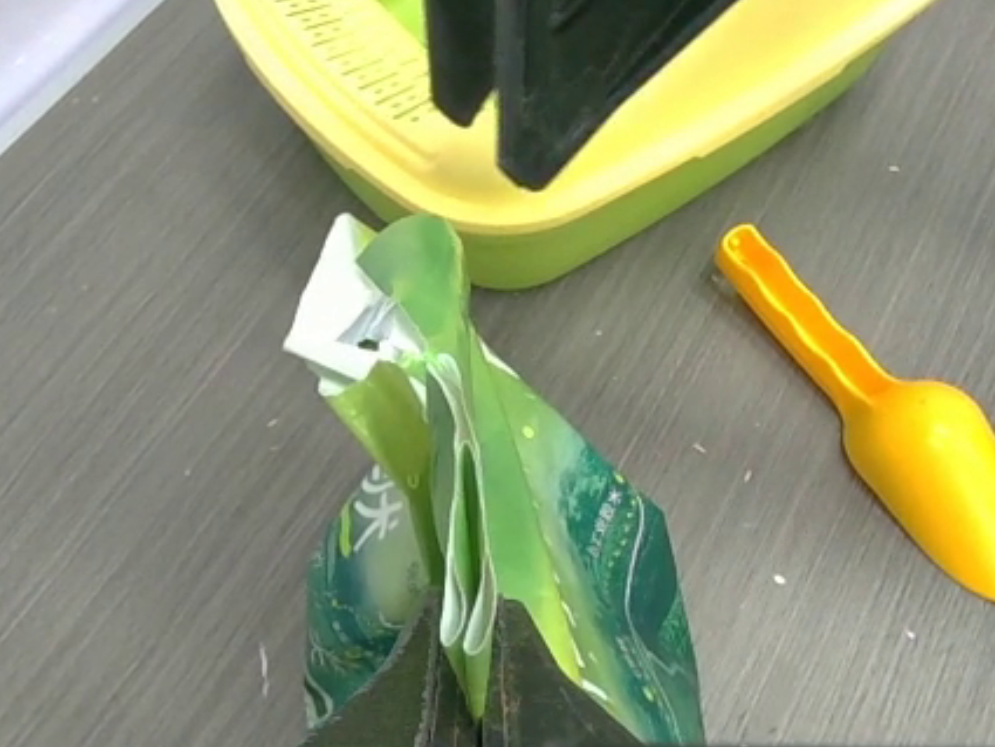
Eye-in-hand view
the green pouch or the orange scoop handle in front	the green pouch
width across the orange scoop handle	3 centimetres
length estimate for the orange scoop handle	11 centimetres
